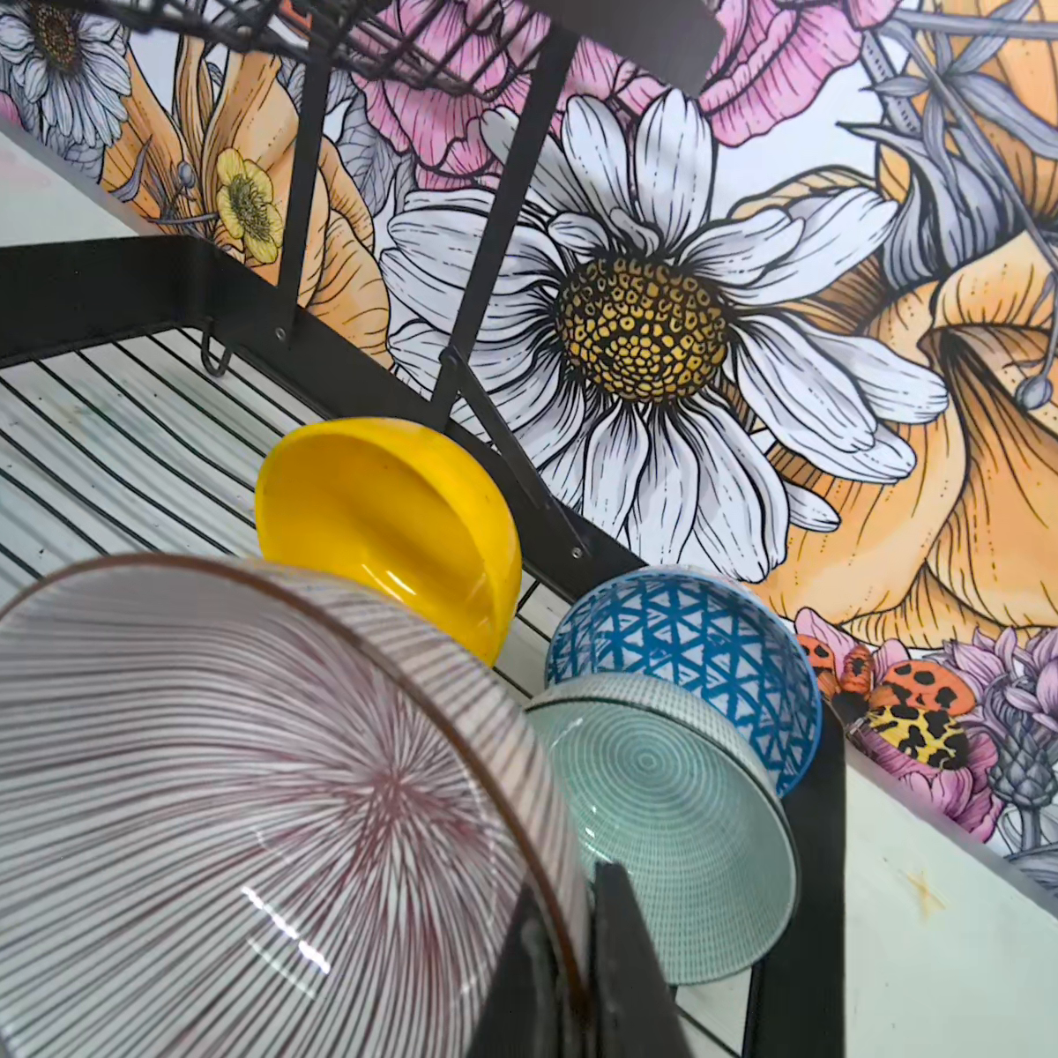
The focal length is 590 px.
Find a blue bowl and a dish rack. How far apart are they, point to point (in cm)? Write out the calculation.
Blue bowl: pixel (666, 622), depth ≈ 23.3 cm
Dish rack: pixel (13, 413), depth ≈ 27.0 cm
Offset across the image ≈ 30.5 cm
Depth offset = 27.0 − 23.3 = 3.7 cm
Straight-line distance = √(offset across the image² + depth offset²) = √(30.5² + 3.7²) = 30.7 cm
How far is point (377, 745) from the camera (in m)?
0.128
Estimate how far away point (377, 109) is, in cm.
34.6
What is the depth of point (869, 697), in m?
0.406
